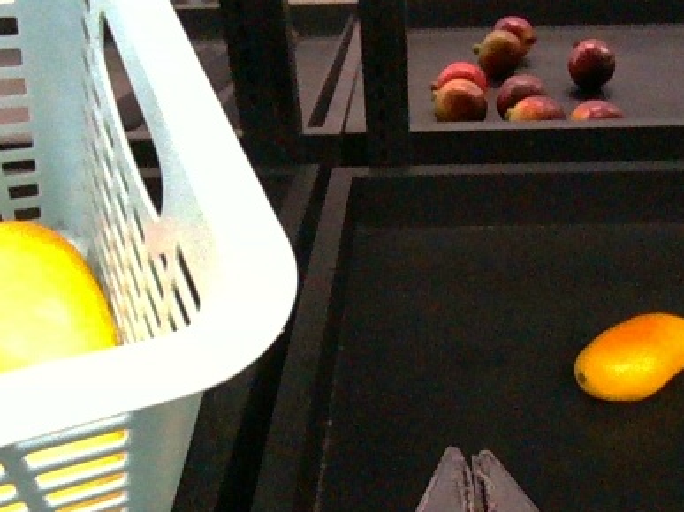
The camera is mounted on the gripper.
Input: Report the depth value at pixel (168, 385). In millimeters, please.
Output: 147mm.
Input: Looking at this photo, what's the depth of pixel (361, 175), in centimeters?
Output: 83cm.
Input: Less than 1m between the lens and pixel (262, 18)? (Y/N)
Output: Y.
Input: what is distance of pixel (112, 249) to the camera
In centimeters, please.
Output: 34cm.
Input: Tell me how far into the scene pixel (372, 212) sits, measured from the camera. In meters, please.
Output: 0.85m.
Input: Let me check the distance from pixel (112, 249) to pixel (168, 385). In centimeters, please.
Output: 20cm.
